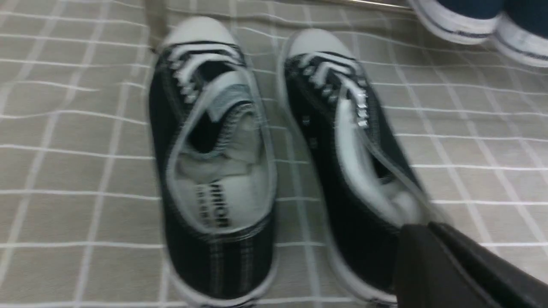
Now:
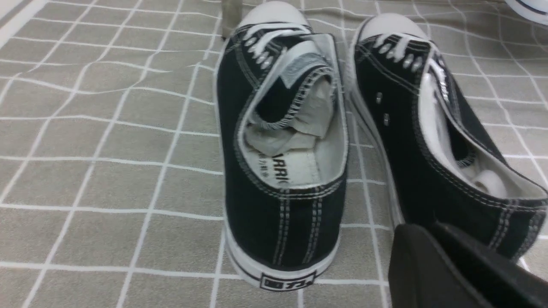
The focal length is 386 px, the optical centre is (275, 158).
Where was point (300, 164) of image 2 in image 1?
[236, 188]
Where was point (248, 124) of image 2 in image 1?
[181, 154]
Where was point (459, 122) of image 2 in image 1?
[377, 145]
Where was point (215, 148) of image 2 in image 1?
[150, 172]
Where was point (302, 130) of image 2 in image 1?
[235, 156]
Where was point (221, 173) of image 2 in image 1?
[159, 198]
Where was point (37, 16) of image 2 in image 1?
out of view
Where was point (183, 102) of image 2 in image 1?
[115, 123]
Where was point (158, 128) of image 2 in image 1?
[91, 153]
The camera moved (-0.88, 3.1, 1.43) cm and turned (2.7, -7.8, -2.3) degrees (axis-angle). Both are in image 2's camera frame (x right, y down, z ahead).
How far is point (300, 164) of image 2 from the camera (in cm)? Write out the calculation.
Match in image 1: (236, 188)
Lens distortion: small
With the camera's turn undone = (236, 188) rotated by (-2.7, 7.8, 2.3) degrees = (287, 206)
Parallax in y = 206 − 164 = 42 px
Pixels from centre = 206 − 158 = 48 px
Depth = (focal length × move down − pixels from centre × move ahead) ÷ parallax = (386 × 3.1 − 48 × 1.43) ÷ 42 = (1196.6 − 68.64) ÷ 42 = 1127.96 ÷ 42 = 26.9 cm
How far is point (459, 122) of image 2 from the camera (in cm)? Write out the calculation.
Match in image 1: (377, 145)
Lens distortion: small
With the camera's turn undone = (377, 145) rotated by (-2.7, 7.8, 2.3) degrees = (436, 168)
Parallax in y = 168 − 122 = 46 px
Pixels from centre = 168 − 158 = 10 px
Depth = (focal length × move down − pixels from centre × move ahead) ÷ parallax = (386 × 3.1 − 10 × 1.43) ÷ 46 = (1196.6 − 14.3) ÷ 46 = 1182.3 ÷ 46 = 25.7 cm
